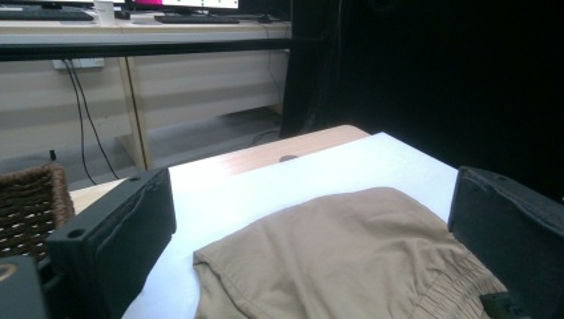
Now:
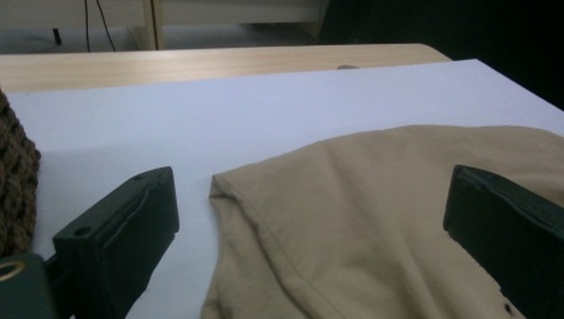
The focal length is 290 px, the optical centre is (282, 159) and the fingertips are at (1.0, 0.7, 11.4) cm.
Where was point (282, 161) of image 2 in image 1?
[234, 236]
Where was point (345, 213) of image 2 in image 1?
[271, 260]
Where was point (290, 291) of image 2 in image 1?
[239, 307]
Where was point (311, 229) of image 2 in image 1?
[251, 272]
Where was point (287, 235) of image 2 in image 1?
[237, 278]
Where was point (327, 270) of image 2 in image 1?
[261, 293]
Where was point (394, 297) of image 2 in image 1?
[294, 300]
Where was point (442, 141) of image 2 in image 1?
[338, 203]
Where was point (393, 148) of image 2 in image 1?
[307, 214]
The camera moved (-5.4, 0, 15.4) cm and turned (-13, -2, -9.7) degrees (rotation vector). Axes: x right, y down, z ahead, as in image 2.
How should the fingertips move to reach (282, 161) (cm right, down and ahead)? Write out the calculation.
In image 1: (234, 236)
Lens distortion: small
With the camera's turn undone = (234, 236) rotated by (13, 2, 9.7) degrees = (239, 161)
Disparity in x = 239 - 282 = -43 px
Pixels from centre = 239 - 282 = -43 px
Depth = (focal length · move right - pixels from centre · move ahead) / disparity = (290 · (-5.4) - (-43) · 15.4) / (-43) = (-1566 - (-662.2)) / (-43) = -903.8 / (-43) = 21.0 cm
Right of the camera = (x - centre x) · depth / focal length = (282 - 282) · 21.0 / 290 = 0.0 cm
Down from the camera = (y - centre y) · depth / focal length = (161 - 159) · 21.0 / 290 = 0.1 cm
Offset = (right, down, depth) - fingertips = (0.0, 0.1, 21.0) - (1.0, 0.7, 11.4) = (-1.0, -0.6, 9.6) cm
Is that point where the fingertips would close? no
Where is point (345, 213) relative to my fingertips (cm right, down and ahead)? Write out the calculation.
In image 1: (271, 260)
Lens distortion: small
With the camera's turn undone = (271, 260) rotated by (13, 2, 9.7) degrees = (271, 188)
Disparity in x = 271 - 345 = -74 px
Pixels from centre = 271 - 282 = -11 px
Depth = (focal length · move right - pixels from centre · move ahead) / disparity = (290 · (-5.4) - (-11) · 15.4) / (-74) = (-1566 - (-169.4)) / (-74) = -1396.6 / (-74) = 18.9 cm
Right of the camera = (x - centre x) · depth / focal length = (345 - 282) · 18.9 / 290 = 4.1 cm
Down from the camera = (y - centre y) · depth / focal length = (213 - 159) · 18.9 / 290 = 3.5 cm
Offset = (right, down, depth) - fingertips = (4.1, 3.5, 18.9) - (1.0, 0.7, 11.4) = (3.1, 2.8, 7.5) cm
Is that point where the fingertips would close? no
